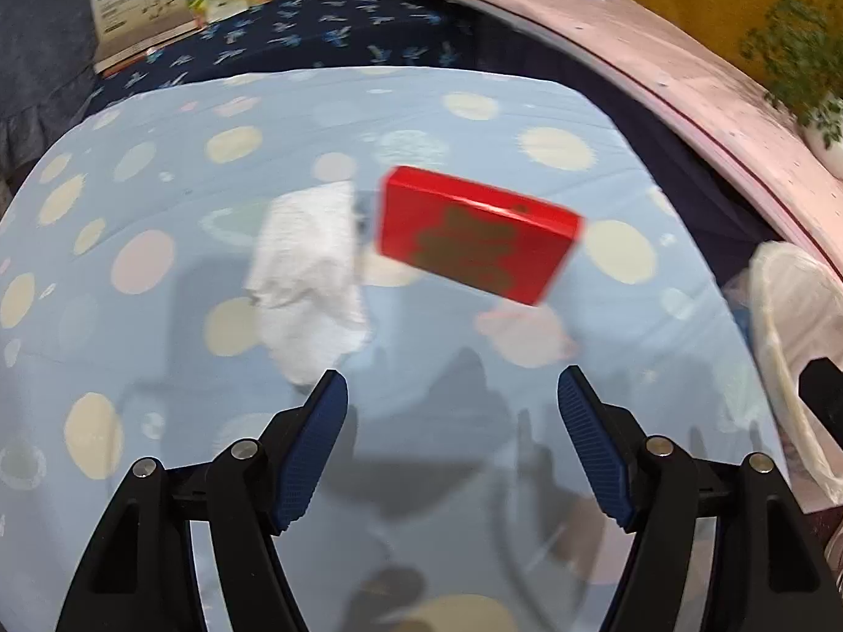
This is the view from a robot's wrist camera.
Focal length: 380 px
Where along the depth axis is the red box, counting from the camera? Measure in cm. Approx. 17 cm
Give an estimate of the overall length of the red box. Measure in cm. Approx. 9 cm
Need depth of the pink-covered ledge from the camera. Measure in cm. Approx. 51 cm
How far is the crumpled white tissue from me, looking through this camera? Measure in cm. Approx. 17 cm
